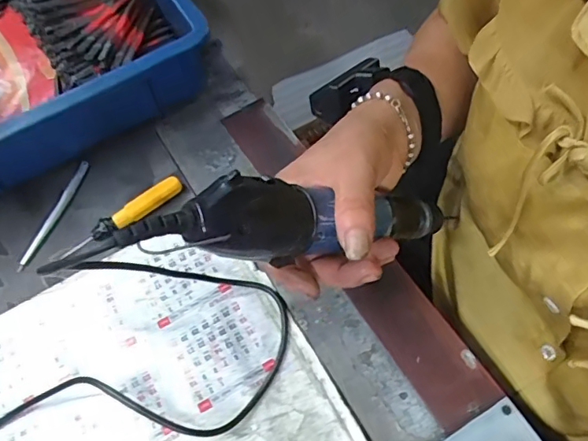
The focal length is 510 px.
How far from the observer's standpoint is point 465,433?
343 mm

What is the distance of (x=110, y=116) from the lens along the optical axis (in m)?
0.445

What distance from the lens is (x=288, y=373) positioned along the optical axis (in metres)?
0.375

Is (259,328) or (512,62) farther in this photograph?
(259,328)

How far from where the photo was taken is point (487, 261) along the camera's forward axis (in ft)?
1.410

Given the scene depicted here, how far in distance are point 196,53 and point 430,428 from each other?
1.125ft

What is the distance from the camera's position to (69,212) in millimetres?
449

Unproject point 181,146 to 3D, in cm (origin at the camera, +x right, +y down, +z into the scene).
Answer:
(-10.5, -6.8, 47.9)

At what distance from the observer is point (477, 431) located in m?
0.342

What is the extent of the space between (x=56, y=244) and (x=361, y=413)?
281mm

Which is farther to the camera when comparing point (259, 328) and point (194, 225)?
point (259, 328)

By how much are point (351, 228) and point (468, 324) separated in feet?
0.734

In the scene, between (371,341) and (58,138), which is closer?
(371,341)

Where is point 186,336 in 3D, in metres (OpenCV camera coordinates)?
(-0.082, 0.089, 0.393)

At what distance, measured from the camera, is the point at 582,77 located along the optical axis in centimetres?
25.7

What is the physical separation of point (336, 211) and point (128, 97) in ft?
0.794

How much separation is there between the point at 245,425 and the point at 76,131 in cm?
27.7

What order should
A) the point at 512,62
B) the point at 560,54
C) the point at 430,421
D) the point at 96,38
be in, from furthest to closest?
1. the point at 96,38
2. the point at 430,421
3. the point at 512,62
4. the point at 560,54

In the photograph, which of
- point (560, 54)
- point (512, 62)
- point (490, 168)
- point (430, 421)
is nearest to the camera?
point (560, 54)

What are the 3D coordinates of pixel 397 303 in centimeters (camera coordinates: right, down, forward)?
(7.7, 6.2, 38.2)

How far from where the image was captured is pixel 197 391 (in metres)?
0.375

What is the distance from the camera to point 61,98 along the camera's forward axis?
0.403 m
